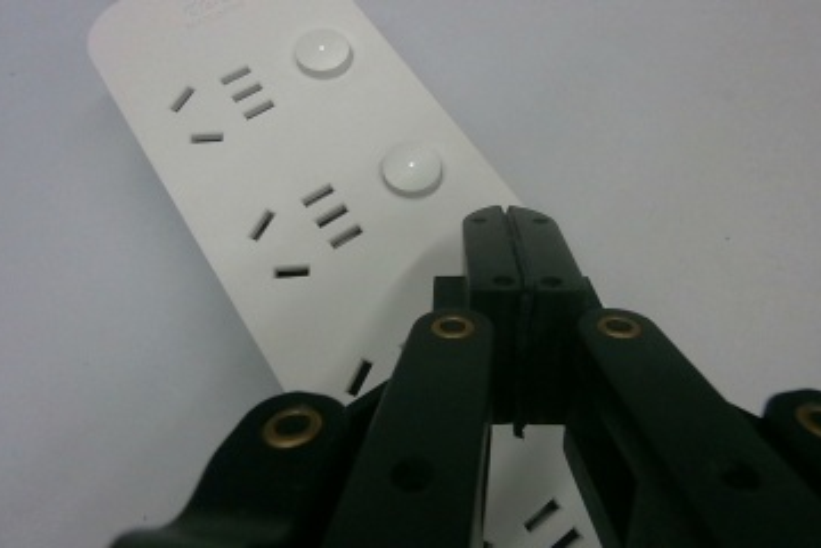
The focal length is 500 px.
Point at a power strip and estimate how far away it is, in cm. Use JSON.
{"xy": [322, 172], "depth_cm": 12.0}
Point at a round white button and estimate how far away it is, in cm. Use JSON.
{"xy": [322, 51], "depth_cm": 13.0}
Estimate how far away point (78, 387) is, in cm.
12.8
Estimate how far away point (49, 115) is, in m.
0.155
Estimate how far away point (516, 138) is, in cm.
16.3
